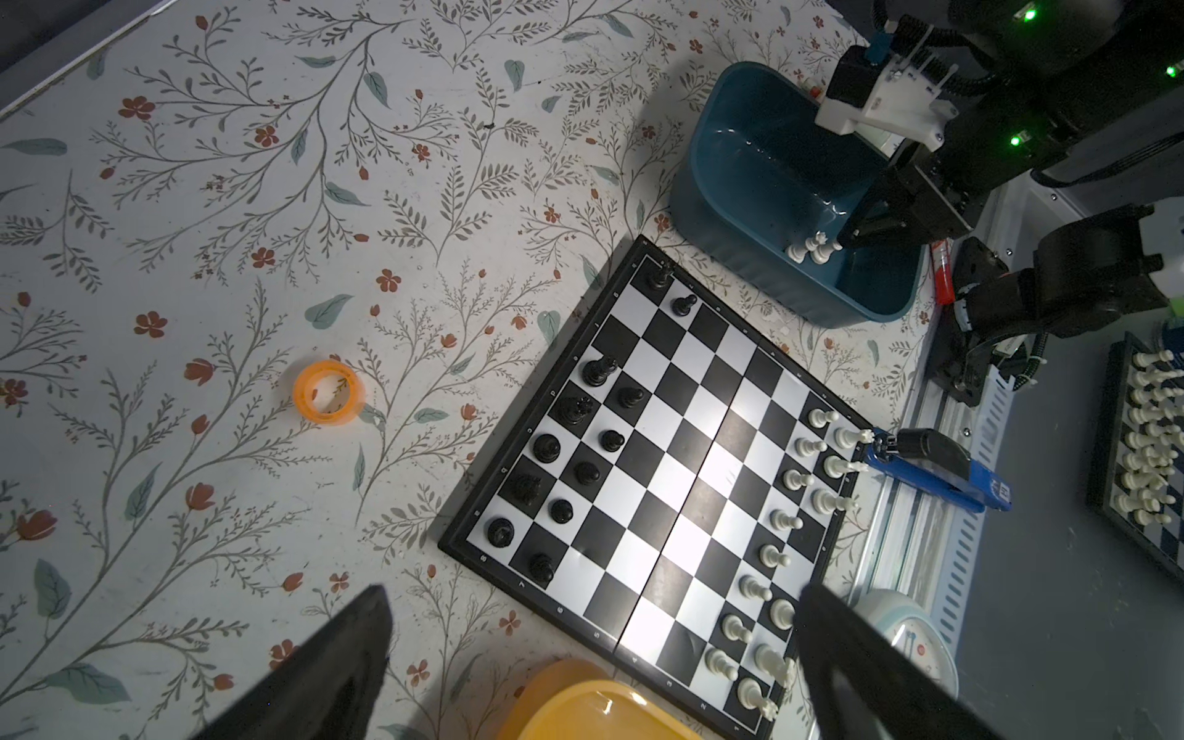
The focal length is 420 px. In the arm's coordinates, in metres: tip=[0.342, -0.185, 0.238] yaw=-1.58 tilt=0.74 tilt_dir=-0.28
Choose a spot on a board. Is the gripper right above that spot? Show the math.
Board: pixel (692, 488)
Where the gripper would land: (515, 522)
Offset right in the picture ≈ 0.139 m
Offset up in the picture ≈ 0.020 m
Picture right, in the arm's axes = (cos(yaw), sin(yaw)) = (cos(-1.58), sin(-1.58)) = (-0.009, -1.000)
Picture up, in the arm's axes = (-sin(yaw), cos(yaw)) = (1.000, -0.009)
Move = offset right × picture right + offset up × picture up = 0.139 × (-0.009, -1.000) + 0.020 × (1.000, -0.009) = (0.019, -0.139) m
New position = tip + move = (0.342, -0.185) + (0.019, -0.139) = (0.361, -0.324) m
Length of the move = √(0.019² + (-0.139)²) = 0.140 m
Lined up (within 0.02 m)? 0.140 ≥ 0.02, so no
